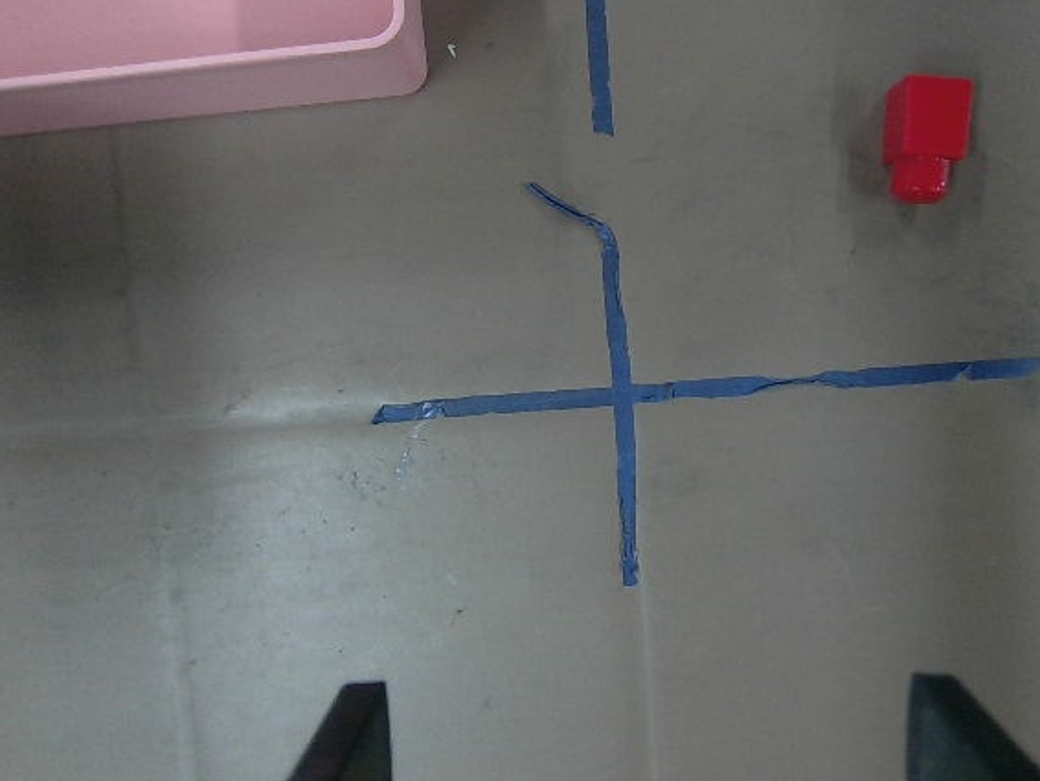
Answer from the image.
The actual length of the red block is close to 2 inches.
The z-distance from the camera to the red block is 16 inches.
